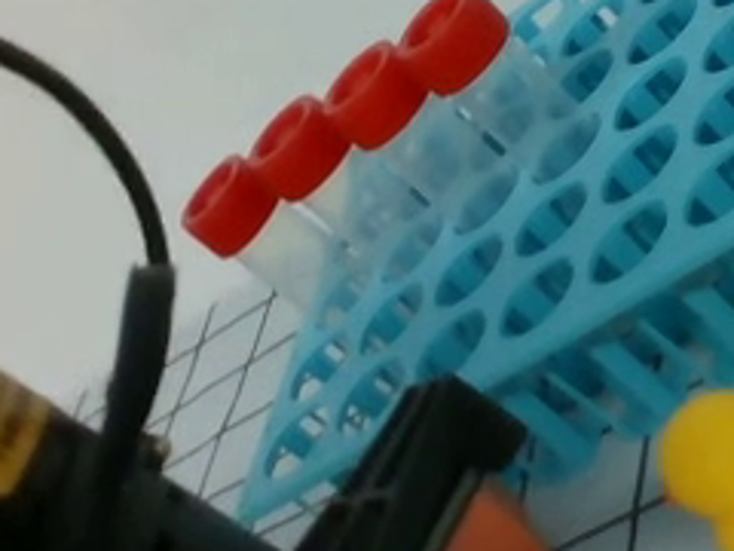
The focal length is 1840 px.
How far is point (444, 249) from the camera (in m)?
0.532
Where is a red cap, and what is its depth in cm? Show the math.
Location: (457, 38)
Opposite edges: (417, 74), (490, 1)
Size in the image = √((490 - 417)² + (74 - 1)²) = 103 px
True size ≈ 3.0 cm
Depth = focal length × true size / size in the image = 1840 × 3.0 / 103 = 53.6 cm
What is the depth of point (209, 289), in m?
0.797
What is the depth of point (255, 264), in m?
0.570
